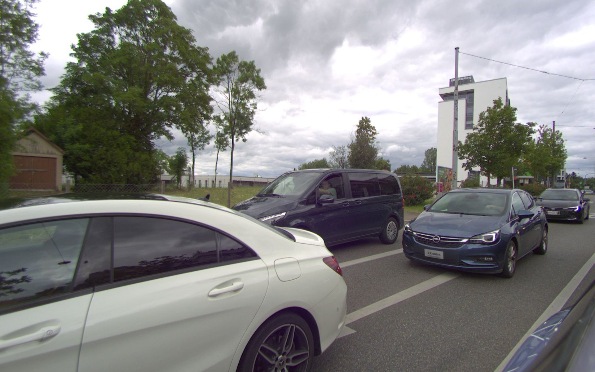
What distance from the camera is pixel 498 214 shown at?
538cm

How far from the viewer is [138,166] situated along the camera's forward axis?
22785 millimetres

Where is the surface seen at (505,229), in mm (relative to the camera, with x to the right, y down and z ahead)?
(3426, 738, 4970)

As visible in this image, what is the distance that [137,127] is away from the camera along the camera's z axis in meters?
24.6

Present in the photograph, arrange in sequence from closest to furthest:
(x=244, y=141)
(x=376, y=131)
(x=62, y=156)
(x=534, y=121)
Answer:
(x=62, y=156) < (x=534, y=121) < (x=244, y=141) < (x=376, y=131)

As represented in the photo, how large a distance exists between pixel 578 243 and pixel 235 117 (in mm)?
29706

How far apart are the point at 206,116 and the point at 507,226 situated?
2775 cm

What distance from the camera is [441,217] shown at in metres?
5.58

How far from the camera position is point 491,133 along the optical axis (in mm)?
27088

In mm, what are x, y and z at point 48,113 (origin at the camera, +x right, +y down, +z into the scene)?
(-17809, -4816, 22342)

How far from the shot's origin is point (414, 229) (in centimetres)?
565

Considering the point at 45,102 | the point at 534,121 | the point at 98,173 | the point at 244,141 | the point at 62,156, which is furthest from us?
the point at 244,141

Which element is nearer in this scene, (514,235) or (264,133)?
(514,235)

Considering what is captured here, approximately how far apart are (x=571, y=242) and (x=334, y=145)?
172 feet

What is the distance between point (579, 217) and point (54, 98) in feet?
104

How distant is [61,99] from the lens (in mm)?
21631

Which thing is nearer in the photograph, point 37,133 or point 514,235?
point 514,235

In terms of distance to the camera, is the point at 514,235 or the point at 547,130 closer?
the point at 514,235

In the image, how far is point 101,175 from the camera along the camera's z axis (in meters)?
21.2

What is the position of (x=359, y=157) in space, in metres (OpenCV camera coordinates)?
(12.70, -4.54, 59.47)

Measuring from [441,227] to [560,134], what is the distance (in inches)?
2033

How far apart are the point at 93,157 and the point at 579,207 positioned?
26339mm

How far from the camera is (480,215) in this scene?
17.6 ft
